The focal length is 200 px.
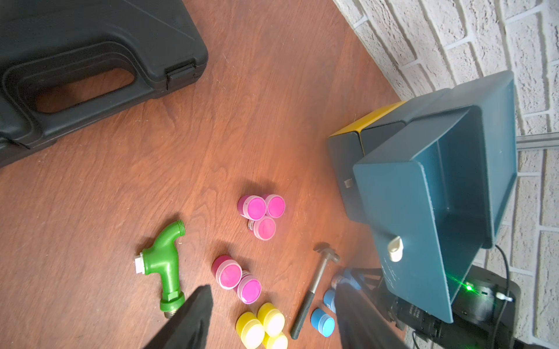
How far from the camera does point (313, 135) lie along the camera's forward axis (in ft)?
1.245

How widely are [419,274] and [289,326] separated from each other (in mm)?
252

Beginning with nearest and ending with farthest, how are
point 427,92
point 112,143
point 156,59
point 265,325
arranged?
point 156,59
point 112,143
point 265,325
point 427,92

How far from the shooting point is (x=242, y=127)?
0.299 m

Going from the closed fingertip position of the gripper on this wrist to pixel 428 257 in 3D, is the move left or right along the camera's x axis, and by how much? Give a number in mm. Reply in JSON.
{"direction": "right", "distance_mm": 153}

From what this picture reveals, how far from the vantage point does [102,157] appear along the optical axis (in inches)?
8.36

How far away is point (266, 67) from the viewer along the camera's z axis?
32.0 cm

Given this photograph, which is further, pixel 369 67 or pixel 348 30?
pixel 369 67

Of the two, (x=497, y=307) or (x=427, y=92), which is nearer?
(x=497, y=307)

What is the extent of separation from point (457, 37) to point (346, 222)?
44.2cm

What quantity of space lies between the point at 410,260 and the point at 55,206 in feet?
1.221

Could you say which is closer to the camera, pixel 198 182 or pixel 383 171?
pixel 383 171

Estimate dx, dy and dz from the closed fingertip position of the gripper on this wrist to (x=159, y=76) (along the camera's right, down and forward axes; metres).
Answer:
(-0.111, -0.143, 0.093)

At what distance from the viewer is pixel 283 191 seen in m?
0.344

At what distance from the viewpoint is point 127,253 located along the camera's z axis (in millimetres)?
228

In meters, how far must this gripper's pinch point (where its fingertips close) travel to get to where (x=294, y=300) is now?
0.315

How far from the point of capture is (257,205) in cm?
28.1

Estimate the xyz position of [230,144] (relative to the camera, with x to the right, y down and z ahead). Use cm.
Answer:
(-6.6, -4.8, 29.0)

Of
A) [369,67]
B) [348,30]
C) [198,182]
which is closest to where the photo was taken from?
[198,182]

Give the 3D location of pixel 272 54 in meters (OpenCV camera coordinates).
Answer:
(-0.005, -0.194, 0.325)

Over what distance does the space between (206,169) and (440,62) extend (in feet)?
1.961

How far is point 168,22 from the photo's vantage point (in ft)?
0.616

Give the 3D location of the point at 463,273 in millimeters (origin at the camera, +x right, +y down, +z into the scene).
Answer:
(236, 110, 245)

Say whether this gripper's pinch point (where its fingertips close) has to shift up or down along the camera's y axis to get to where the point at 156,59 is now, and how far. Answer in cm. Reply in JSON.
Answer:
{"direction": "up", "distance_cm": 15.6}

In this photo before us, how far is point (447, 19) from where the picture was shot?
0.398m

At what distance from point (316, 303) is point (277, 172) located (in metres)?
0.265

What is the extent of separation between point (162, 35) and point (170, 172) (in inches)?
5.41
